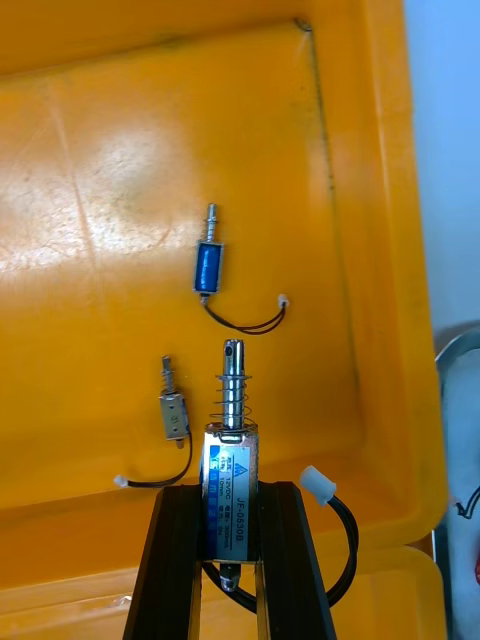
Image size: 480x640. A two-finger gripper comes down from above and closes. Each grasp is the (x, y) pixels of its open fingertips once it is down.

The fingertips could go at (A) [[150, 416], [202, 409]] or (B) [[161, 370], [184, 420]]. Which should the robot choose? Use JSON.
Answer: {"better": "A", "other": "too_narrow"}

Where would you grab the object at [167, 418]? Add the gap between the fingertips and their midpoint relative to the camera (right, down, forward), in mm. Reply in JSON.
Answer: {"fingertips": [[145, 399], [201, 391]], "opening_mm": 37, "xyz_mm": [-37, 55, 255]}

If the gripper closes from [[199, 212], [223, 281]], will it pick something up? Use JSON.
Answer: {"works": false, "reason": "too_narrow"}

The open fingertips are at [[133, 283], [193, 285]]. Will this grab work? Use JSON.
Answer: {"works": false, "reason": "finger_hits_object"}

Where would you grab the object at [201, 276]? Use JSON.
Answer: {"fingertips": [[179, 245], [240, 249]]}

